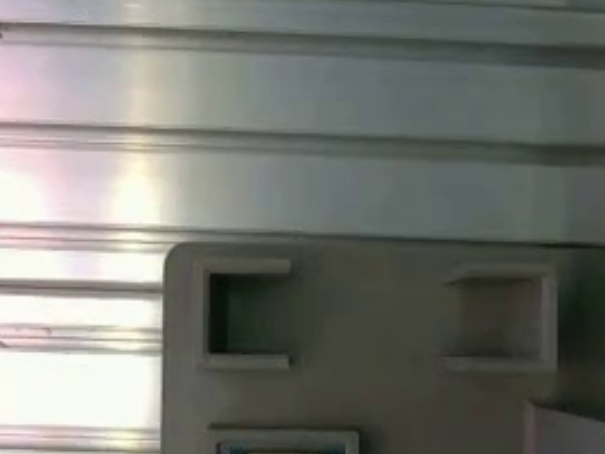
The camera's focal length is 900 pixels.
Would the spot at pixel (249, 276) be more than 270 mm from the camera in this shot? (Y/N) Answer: Y
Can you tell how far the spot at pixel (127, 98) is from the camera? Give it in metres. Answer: That's 0.356 m.
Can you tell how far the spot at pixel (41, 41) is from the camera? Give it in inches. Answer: Looks like 14.1 in.
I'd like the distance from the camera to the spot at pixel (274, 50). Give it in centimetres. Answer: Its depth is about 36.2 cm.
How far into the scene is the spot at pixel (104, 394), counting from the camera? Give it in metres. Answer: 0.343 m.
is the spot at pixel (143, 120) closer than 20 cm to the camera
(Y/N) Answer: N
